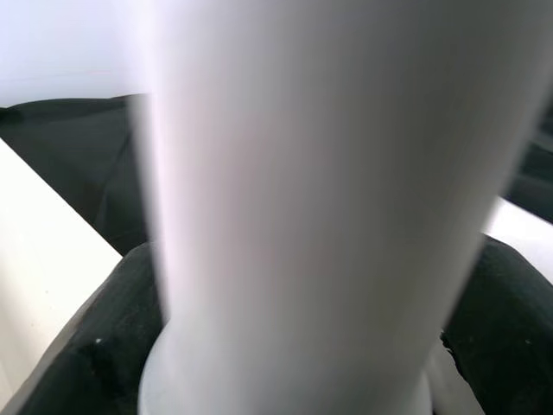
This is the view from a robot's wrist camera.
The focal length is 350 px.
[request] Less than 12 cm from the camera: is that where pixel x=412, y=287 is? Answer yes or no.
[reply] Yes.
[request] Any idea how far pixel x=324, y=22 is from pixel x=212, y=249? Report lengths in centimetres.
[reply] 4.3 cm.
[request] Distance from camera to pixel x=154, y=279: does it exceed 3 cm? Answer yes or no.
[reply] Yes.
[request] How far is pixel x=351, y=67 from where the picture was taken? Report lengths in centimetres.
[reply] 5.3 cm.
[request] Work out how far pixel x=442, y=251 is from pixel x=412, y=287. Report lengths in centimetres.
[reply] 1.2 cm.
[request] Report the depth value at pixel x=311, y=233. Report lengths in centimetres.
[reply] 5.2 cm.
